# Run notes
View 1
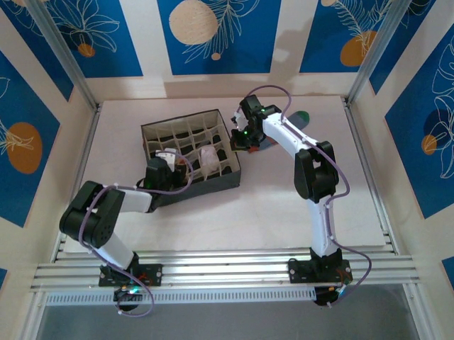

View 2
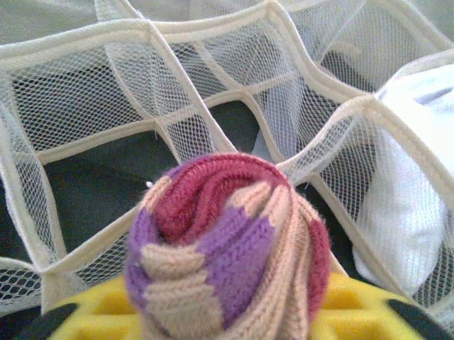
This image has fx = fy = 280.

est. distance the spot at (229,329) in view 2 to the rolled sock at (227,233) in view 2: 1.9cm
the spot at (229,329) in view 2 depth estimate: 5.6cm
